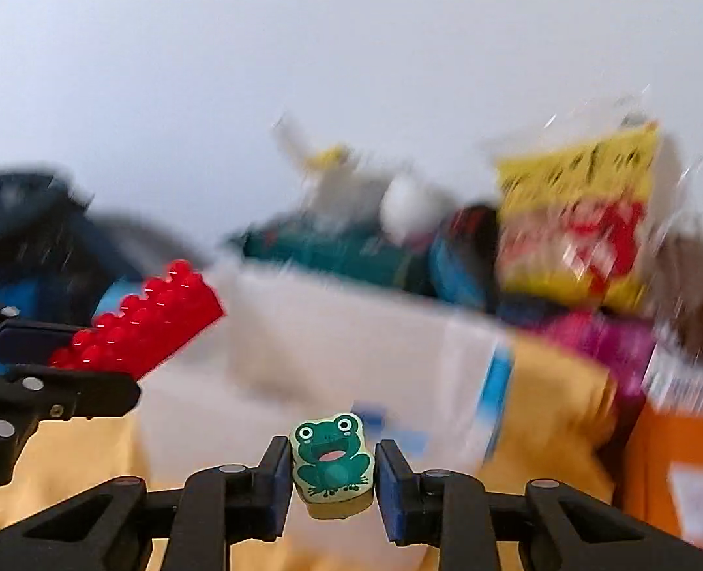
- Find the distance between the small green frog block at (x=330, y=465) and the camera. [m] Tell me briefly.
- Approximately 0.127 meters.
- distance camera the yellow snack bag at (x=577, y=224)
[m] Tell me briefly.
- 0.543 meters.
- What depth would a depth sensor at the camera report for the spot at (x=70, y=549) in m? Tell me briefly.
- The depth is 0.056 meters.
- The spot at (x=117, y=177) is how far from the camera in m? Tell me briefly.
- Roughly 1.099 meters from the viewpoint.
- Distance of the spot at (x=463, y=307) from the lens in m? Tell me briefly.
- Depth: 0.622 meters.
- Depth of the spot at (x=173, y=567) from the viewer in m? Tell me briefly.
- I'd estimate 0.058 meters.
